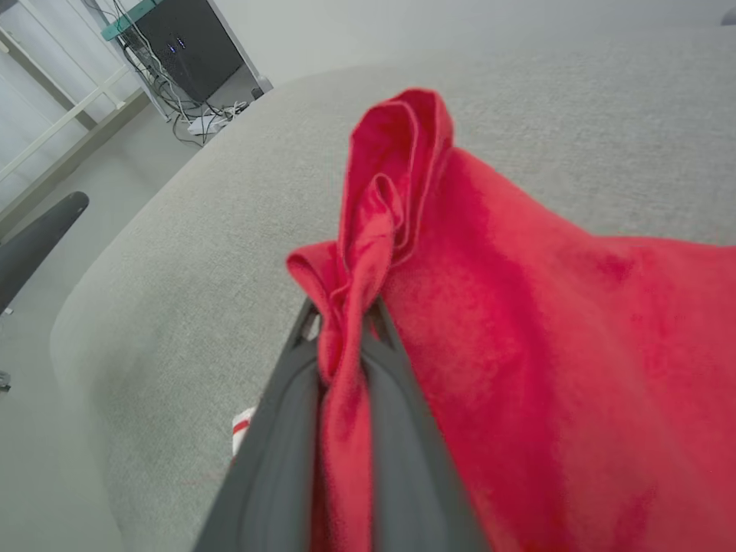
For point <625, 171> and point <336, 44>, which is farther from the camera? Answer in JSON. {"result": "point <336, 44>"}
What's the z-distance of point <541, 191> from the camera, in centimeters? Answer in JSON. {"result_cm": 20.6}
Which is nearer to the camera, would you say: point <284, 214> or point <150, 214>? Answer in JSON. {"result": "point <284, 214>"}
How far into the scene is point <213, 336>, counting from the camera, in centimeters? Answer in JSON. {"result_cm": 24.2}
Estimate the distance between the camera and point <658, 156>. I need it in centimeters. Answer in JSON. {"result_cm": 19.2}
